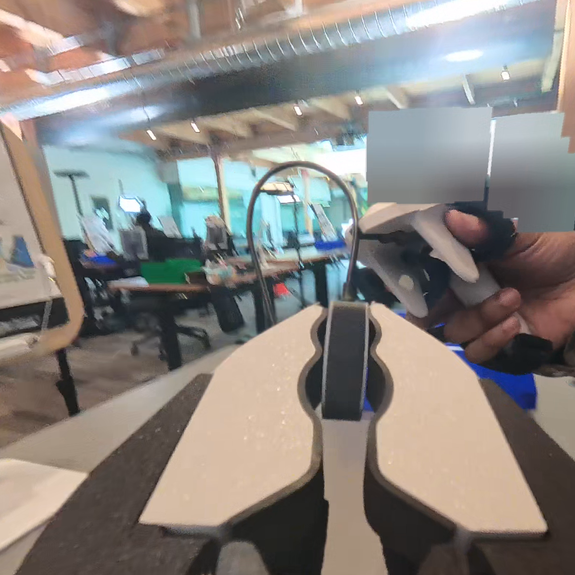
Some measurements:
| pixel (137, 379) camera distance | 10.0 feet. |
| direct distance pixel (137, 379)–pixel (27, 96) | 15.1 feet. |
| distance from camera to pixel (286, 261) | 11.9 feet. |
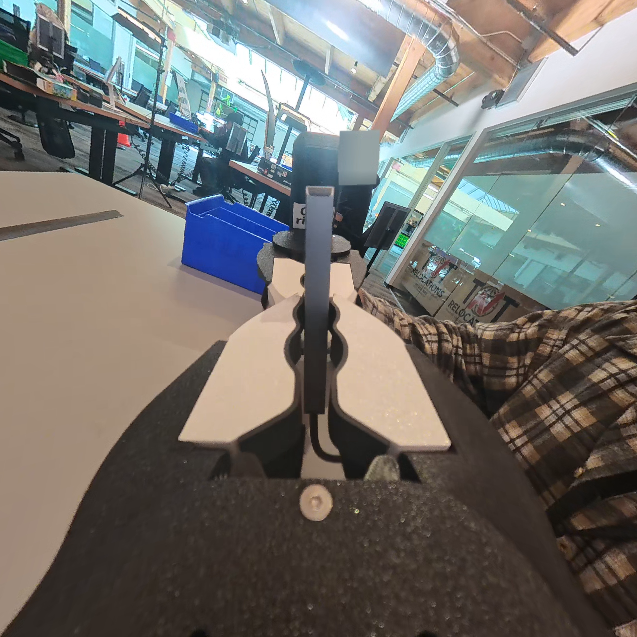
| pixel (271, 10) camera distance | 15.0 feet. |
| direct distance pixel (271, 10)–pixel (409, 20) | 11.0 feet. |
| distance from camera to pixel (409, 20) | 9.0 feet. |
